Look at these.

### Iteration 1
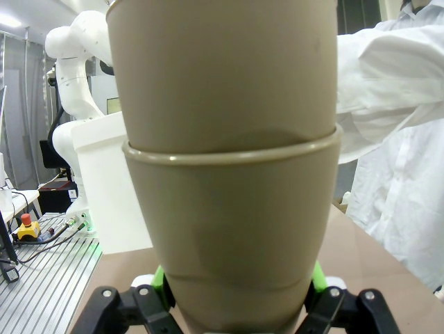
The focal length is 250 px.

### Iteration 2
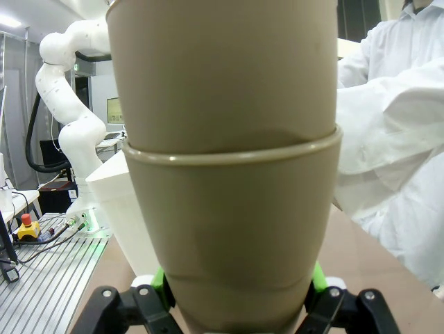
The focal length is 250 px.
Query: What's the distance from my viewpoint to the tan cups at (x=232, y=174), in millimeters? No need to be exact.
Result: about 58 mm
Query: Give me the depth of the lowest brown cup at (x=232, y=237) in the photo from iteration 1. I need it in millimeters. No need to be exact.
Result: about 67 mm
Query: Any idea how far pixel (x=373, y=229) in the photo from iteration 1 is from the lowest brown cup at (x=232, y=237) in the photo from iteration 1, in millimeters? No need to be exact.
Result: about 604 mm
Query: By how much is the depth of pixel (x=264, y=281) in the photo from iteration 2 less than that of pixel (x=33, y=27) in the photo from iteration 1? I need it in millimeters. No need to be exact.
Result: 2607 mm
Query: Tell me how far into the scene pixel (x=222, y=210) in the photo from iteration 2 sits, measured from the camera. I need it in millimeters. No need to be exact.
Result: about 63 mm
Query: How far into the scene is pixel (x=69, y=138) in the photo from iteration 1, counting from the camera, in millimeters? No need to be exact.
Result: about 663 mm
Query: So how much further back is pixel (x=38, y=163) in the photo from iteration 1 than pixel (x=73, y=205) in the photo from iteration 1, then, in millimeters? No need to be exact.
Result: about 2836 mm
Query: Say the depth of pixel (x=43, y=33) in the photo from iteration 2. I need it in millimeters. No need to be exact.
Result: about 2990 mm
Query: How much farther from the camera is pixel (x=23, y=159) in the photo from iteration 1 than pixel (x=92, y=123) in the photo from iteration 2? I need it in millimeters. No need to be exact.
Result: 2412 mm
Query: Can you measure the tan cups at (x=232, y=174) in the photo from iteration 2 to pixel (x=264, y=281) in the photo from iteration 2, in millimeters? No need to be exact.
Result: about 40 mm
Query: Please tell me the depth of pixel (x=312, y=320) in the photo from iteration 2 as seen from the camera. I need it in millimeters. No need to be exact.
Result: about 75 mm
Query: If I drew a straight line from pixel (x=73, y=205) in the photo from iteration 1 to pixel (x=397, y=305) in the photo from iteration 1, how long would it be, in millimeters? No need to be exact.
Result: about 996 mm
